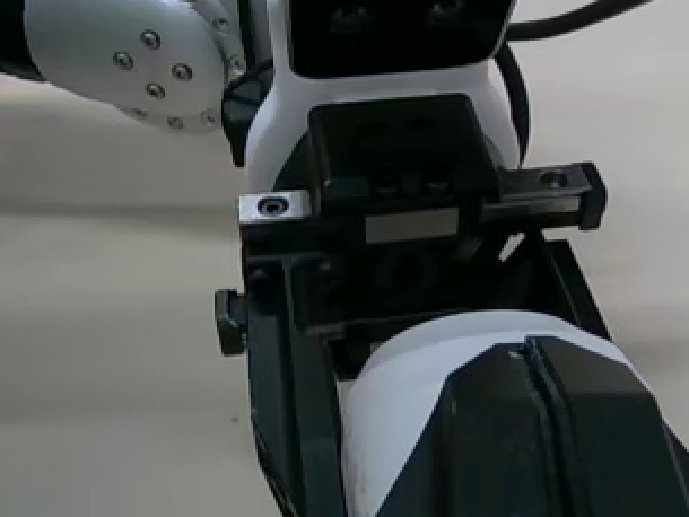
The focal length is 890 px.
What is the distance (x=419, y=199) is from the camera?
16.9 cm

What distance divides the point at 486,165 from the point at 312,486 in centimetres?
7.0

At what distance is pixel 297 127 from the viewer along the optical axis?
0.187m

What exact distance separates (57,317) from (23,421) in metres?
0.041

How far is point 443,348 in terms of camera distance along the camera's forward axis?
0.393ft

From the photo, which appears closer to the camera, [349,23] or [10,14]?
[349,23]

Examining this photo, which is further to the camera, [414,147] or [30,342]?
[30,342]

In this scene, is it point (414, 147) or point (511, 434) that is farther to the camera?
point (414, 147)

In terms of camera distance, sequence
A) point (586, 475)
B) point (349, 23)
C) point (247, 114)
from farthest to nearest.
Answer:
point (247, 114) > point (349, 23) > point (586, 475)

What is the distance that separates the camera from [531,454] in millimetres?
67

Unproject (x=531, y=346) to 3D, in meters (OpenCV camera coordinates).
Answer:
(0.019, 0.009, 0.089)

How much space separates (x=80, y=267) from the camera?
302 millimetres

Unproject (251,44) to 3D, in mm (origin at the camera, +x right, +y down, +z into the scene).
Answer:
(-25, -59, 250)

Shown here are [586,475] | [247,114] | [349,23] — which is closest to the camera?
[586,475]

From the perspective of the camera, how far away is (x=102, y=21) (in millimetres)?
256

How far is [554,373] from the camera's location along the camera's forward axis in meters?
0.078

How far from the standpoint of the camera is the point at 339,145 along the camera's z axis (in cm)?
17.6

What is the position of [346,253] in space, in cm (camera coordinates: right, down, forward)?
(0.1, -0.1, 17.8)

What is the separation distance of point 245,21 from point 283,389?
125mm

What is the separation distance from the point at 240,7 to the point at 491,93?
90 mm

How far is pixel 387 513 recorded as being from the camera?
0.069 metres

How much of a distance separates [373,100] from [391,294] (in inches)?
1.57
